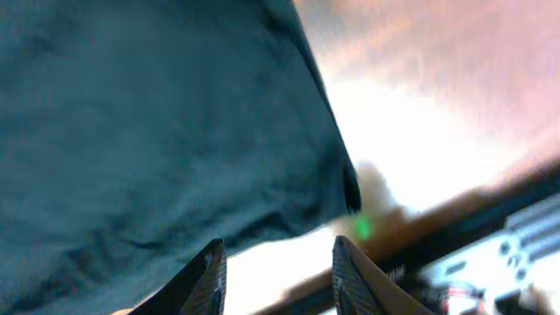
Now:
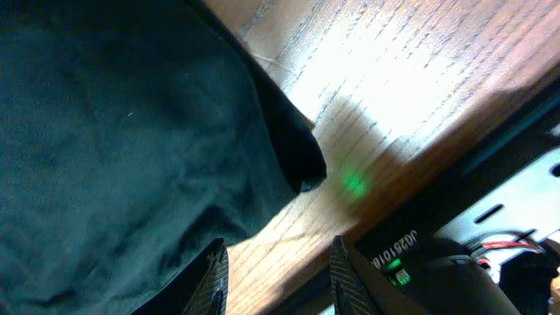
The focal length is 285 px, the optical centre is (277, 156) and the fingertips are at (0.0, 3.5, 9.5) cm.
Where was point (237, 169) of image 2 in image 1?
[309, 191]
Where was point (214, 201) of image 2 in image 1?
[279, 208]
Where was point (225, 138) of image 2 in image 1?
[310, 170]
